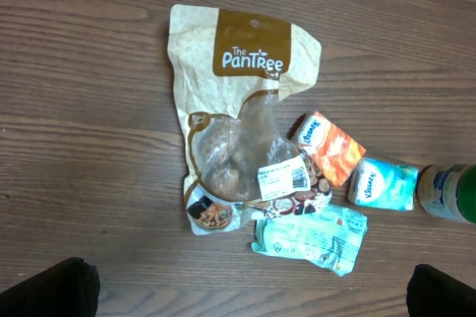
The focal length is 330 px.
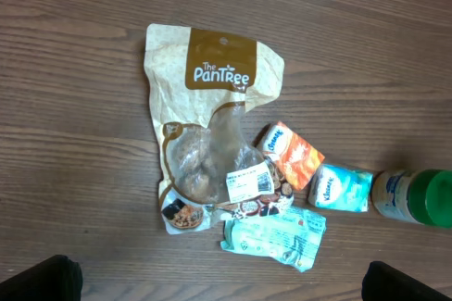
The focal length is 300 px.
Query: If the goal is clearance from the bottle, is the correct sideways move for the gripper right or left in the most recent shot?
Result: left
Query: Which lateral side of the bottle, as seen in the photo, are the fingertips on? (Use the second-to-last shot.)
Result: left
